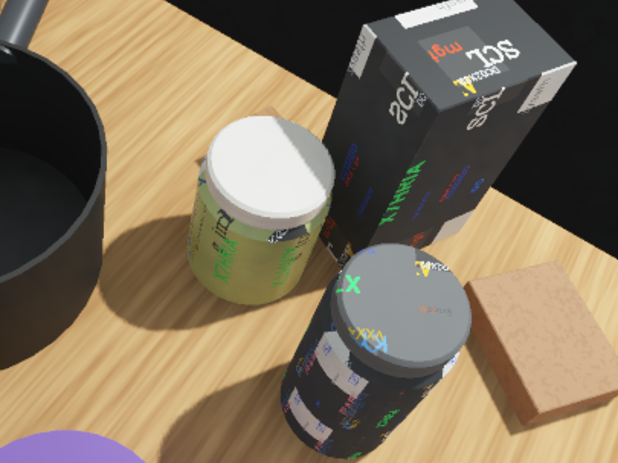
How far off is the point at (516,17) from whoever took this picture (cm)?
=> 40.6 cm
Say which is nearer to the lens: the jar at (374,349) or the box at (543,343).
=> the jar
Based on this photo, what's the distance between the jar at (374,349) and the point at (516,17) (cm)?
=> 20.4 cm
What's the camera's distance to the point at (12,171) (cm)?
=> 46.7 cm
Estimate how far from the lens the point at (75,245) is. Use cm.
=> 36.1 cm
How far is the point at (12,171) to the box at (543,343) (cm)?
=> 34.7 cm
